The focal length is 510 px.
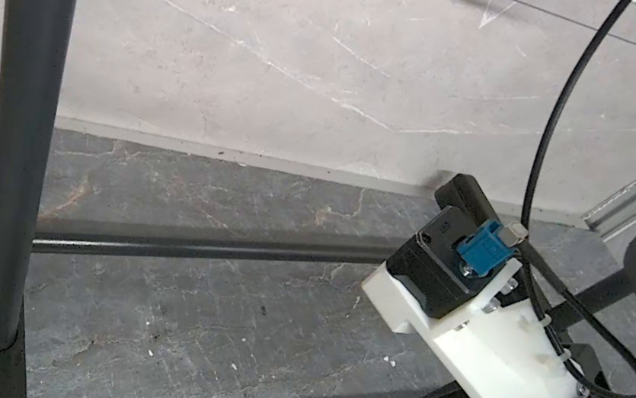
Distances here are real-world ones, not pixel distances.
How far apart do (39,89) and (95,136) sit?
0.338m

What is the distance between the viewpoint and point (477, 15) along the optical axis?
1.895 feet

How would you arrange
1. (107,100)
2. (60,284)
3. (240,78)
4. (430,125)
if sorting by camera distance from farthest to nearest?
(430,125), (240,78), (107,100), (60,284)

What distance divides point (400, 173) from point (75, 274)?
464 mm

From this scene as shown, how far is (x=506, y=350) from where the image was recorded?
0.239 metres

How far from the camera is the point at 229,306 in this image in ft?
1.472

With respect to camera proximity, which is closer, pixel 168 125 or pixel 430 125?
pixel 168 125

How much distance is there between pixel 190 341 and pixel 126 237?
9.9 centimetres

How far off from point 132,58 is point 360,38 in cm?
22.6

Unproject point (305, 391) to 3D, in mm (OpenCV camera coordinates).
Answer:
(-14, 152, 439)

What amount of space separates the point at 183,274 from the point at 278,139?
0.742 ft

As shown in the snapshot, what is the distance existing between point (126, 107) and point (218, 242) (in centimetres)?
17.5

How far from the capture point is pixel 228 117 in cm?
56.7

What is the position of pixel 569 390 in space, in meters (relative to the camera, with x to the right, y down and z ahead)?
(0.098, 0.076, 0.248)

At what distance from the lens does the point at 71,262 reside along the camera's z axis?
1.263ft

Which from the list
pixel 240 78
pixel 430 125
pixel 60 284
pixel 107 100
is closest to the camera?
pixel 60 284

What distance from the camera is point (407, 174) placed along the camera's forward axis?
74.0 centimetres

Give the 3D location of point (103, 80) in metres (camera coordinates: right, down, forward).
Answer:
(-0.213, -0.112, 0.478)

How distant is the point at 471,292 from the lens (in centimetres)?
23.0

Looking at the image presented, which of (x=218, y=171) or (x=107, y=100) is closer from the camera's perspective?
(x=107, y=100)

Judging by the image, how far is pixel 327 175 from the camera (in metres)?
0.647

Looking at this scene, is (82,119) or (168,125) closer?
(82,119)

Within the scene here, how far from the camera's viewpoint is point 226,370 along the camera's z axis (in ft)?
1.339
